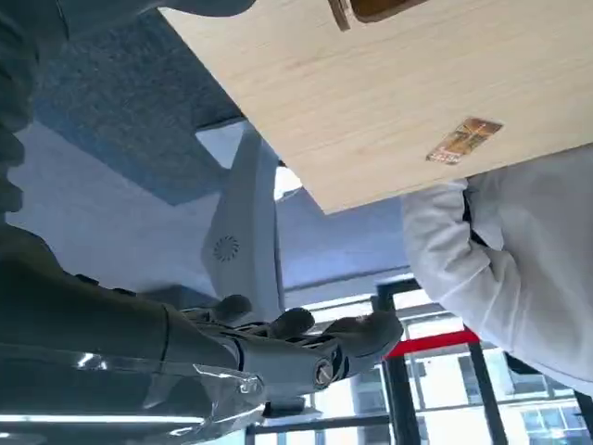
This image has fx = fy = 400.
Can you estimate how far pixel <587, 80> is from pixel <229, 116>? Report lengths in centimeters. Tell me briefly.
122.0 cm
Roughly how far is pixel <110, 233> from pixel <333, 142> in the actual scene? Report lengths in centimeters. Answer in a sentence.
I get 213.5 cm.
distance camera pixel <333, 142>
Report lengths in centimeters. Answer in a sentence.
The depth is 47.4 cm.
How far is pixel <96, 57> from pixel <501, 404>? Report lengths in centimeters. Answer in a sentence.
They're about 316.9 cm apart.
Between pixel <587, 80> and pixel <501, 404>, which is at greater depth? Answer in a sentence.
I'd go with pixel <501, 404>.
